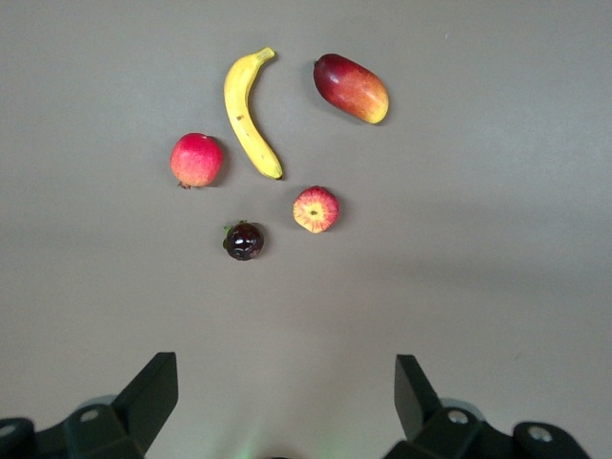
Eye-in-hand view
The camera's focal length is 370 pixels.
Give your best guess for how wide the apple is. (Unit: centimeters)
6.2 centimeters
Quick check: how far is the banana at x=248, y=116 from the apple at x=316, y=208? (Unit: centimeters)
17.1 centimeters
